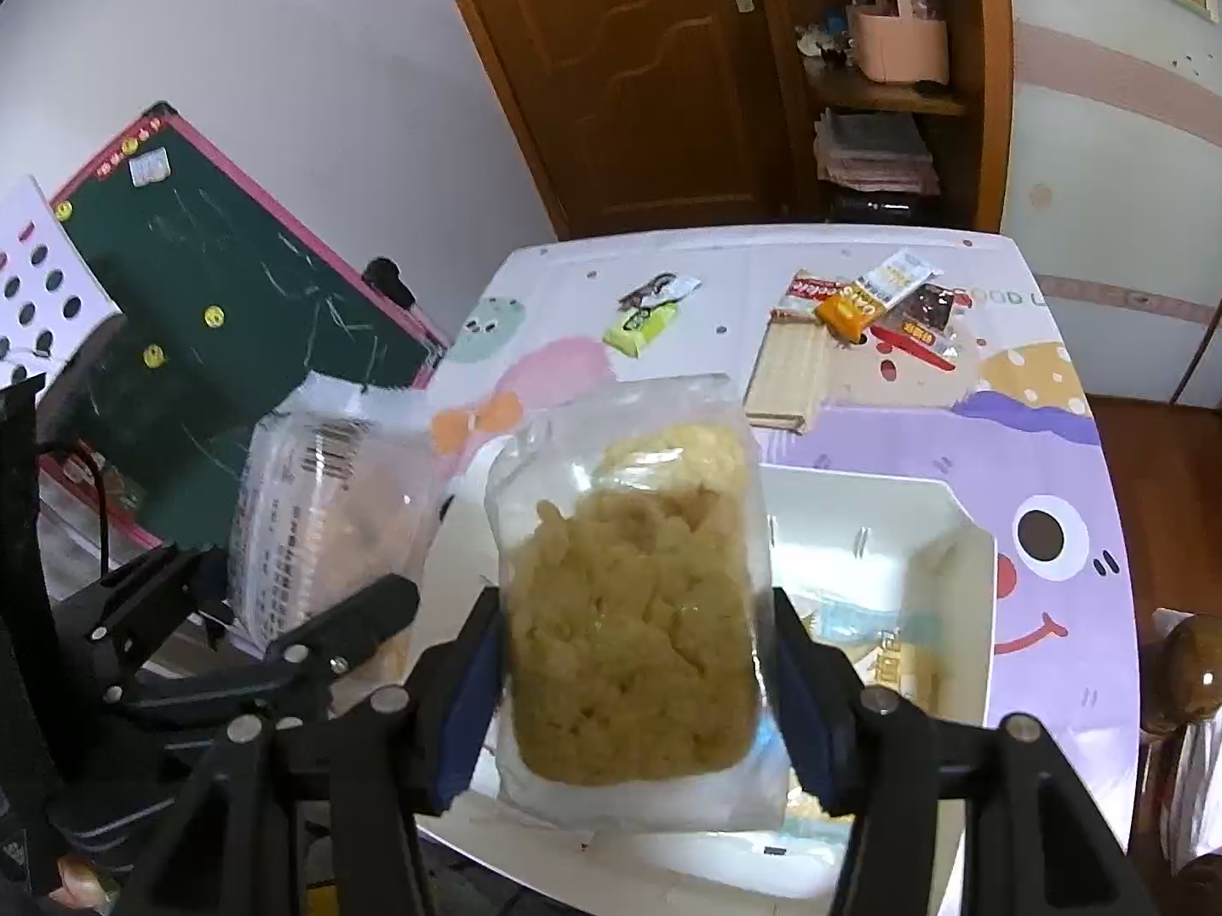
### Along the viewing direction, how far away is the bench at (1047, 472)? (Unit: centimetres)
It's about 29.5 centimetres away.

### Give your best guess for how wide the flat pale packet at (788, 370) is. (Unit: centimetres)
roughly 5.9 centimetres

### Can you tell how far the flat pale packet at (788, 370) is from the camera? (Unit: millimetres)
Approximately 399 millimetres.

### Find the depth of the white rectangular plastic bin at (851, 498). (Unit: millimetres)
The depth is 269 millimetres.

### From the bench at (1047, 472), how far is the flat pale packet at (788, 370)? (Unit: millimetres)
Estimated: 226 millimetres.

